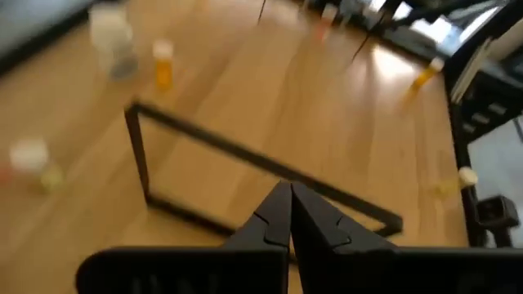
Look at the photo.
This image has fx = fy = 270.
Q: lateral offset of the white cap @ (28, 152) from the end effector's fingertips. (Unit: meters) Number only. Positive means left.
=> 0.232
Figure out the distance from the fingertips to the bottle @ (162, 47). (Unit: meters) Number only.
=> 0.356
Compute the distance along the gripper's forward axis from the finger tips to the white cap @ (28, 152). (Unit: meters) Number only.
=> 0.132
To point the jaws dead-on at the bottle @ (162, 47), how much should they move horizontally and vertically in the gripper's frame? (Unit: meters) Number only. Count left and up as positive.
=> 0.159, 0.064
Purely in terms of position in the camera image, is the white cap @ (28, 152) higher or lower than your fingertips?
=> higher
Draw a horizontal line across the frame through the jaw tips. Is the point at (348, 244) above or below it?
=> below
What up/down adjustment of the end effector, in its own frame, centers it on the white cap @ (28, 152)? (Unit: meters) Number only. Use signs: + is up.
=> -0.031
